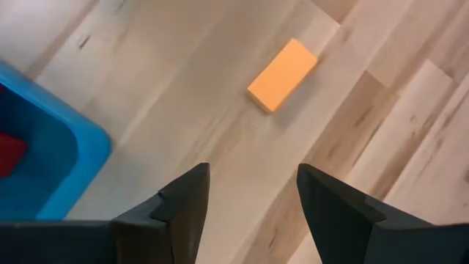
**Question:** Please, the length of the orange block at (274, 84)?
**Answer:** 0.061 metres.

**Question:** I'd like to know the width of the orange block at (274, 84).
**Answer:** 0.029 metres wide.

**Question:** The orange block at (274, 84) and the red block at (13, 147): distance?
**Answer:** Looks like 0.205 metres.

